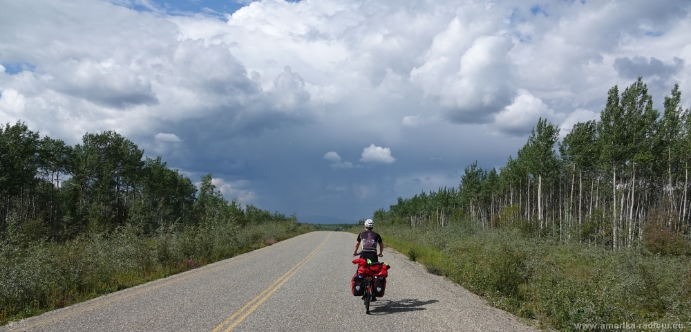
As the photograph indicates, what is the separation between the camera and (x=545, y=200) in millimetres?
65625

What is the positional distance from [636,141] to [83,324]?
43593 millimetres

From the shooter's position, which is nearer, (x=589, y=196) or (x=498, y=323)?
(x=498, y=323)

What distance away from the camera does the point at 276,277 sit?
542 inches

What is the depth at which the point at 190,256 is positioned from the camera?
20.7 meters

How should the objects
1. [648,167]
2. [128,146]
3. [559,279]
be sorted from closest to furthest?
[559,279] < [648,167] < [128,146]

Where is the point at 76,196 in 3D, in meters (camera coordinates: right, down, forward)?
(-37.59, 4.20, 54.22)

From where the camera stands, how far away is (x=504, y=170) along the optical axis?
6819 cm

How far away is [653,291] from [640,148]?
1180 inches

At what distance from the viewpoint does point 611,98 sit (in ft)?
123

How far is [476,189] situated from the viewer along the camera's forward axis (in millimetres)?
75312

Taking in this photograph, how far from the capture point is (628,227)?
3381 centimetres

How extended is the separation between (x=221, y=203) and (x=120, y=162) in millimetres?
20945

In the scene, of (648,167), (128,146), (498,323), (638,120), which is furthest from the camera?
(128,146)

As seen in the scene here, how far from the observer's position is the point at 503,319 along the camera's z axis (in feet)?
27.6

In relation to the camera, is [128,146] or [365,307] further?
[128,146]

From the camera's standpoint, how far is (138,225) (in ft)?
58.4

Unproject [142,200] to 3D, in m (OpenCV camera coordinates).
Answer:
(-32.55, 5.58, 62.09)

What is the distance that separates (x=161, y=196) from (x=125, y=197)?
770 centimetres

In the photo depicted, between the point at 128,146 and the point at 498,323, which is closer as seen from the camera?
the point at 498,323

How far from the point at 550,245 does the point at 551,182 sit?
4873 centimetres

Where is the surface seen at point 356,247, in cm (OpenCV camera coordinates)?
(29, 219, 1038)

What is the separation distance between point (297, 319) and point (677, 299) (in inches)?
385
